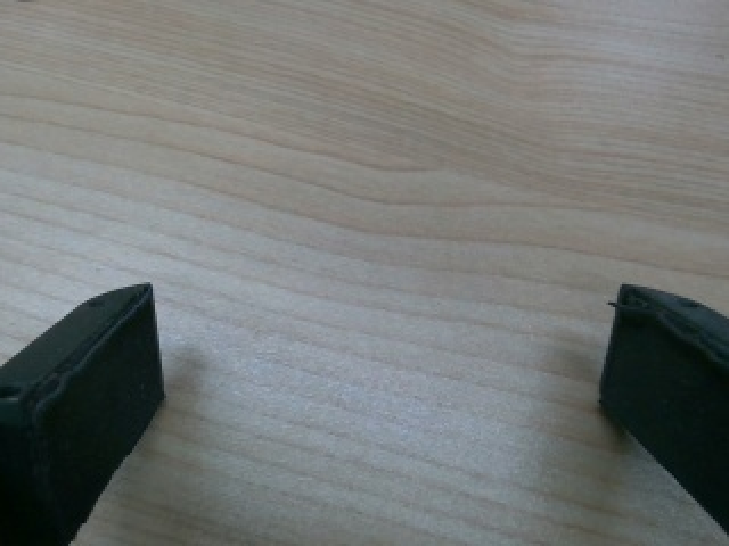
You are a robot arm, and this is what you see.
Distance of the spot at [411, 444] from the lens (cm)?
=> 9.7 cm
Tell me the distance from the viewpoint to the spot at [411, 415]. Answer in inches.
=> 3.9 in
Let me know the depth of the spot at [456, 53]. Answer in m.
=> 0.141 m
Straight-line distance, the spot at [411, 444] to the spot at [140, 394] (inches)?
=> 2.0 in
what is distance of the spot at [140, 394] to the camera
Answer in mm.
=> 77 mm
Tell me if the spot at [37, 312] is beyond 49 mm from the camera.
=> yes
